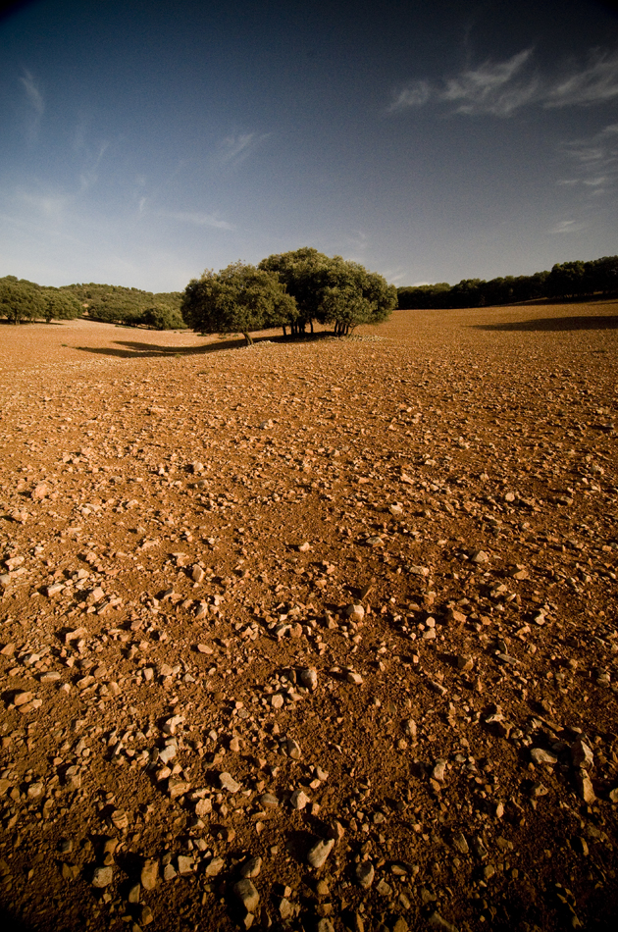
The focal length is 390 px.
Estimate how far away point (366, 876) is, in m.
2.232
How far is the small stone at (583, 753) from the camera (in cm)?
277.3
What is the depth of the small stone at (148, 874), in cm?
218.3
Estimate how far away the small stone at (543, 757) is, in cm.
278.9
